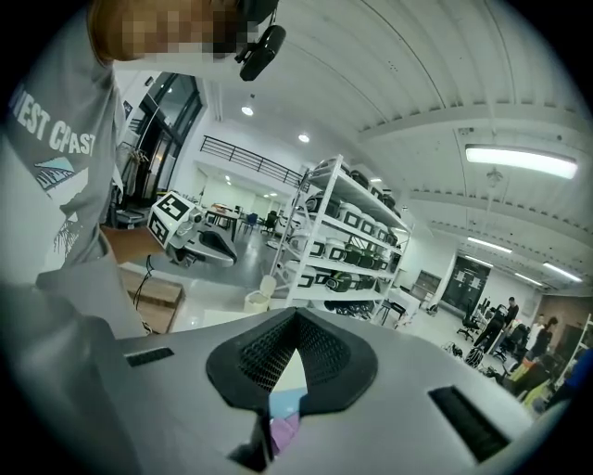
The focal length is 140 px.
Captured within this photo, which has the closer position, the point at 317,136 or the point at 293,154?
the point at 317,136

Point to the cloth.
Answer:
[283,432]

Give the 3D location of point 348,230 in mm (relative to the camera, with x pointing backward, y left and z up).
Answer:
(-1346, -494, 81)

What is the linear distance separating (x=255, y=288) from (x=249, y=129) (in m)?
6.713

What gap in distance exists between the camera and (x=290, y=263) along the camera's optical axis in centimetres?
150.6

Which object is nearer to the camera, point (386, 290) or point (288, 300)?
point (288, 300)

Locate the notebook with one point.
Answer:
(287,404)

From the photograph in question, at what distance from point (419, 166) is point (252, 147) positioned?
20.450ft

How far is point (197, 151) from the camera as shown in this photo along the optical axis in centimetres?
457.5

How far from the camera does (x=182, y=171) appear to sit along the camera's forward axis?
13.760ft

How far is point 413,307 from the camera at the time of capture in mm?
2188

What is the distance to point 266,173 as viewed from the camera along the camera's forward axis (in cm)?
600.3

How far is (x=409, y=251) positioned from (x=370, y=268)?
4207mm

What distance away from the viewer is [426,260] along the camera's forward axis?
13.127ft

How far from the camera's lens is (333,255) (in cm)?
151.4

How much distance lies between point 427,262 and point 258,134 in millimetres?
8677

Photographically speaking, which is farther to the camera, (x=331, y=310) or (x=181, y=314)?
(x=331, y=310)

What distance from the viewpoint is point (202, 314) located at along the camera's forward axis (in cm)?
126.5

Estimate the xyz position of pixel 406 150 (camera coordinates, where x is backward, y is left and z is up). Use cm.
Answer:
(-155.1, -157.5, 129.5)
